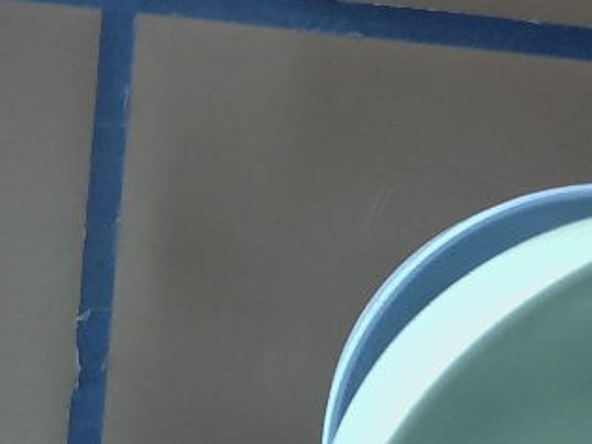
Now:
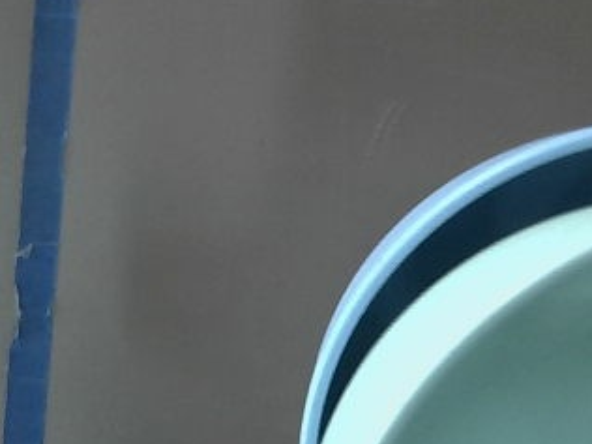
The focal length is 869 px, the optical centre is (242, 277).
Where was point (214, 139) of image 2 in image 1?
[239, 220]
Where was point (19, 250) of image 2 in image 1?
[79, 315]
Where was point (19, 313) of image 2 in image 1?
[79, 368]
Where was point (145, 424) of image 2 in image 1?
out of view
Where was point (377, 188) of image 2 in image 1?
[374, 257]
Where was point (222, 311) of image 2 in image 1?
[248, 362]
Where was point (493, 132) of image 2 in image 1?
[469, 209]
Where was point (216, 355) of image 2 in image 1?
[243, 399]
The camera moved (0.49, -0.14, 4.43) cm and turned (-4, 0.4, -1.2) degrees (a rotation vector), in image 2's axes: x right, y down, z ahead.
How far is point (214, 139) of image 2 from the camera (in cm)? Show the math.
In image 1: (239, 220)
Lens distortion: small
Without the rotation = (239, 220) rotated by (4, -0.4, 1.2) degrees = (235, 159)
Disparity in x = 235 - 214 = 21 px
Pixels from centre = 235 - 242 = -7 px
Depth = (focal length × move right - pixels from centre × move ahead) / disparity = (869 × 0.49 - (-7) × 4.43) / 21 = (425.81 - (-31.01)) / 21 = 456.82 / 21 = 21.8 cm
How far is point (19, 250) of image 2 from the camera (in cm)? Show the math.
In image 1: (79, 315)
Lens distortion: small
Without the rotation = (79, 315) rotated by (4, -0.4, 1.2) degrees = (73, 251)
Disparity in x = 73 - 19 = 54 px
Pixels from centre = 73 - 242 = -169 px
Depth = (focal length × move right - pixels from centre × move ahead) / disparity = (869 × 0.49 - (-169) × 4.43) / 54 = (425.81 - (-748.67)) / 54 = 1174.48 / 54 = 21.7 cm
